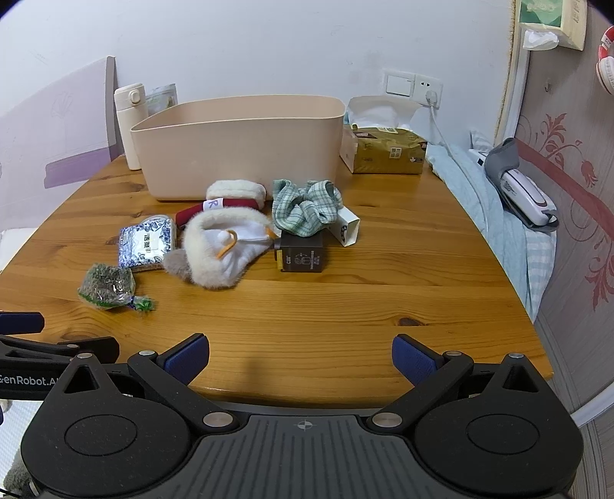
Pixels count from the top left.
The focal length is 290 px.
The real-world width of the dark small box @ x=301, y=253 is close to 5 cm.
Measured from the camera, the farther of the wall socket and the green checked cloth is the wall socket.
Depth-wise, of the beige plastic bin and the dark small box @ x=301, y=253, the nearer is the dark small box.
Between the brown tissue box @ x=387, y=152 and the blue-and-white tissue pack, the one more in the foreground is the blue-and-white tissue pack.
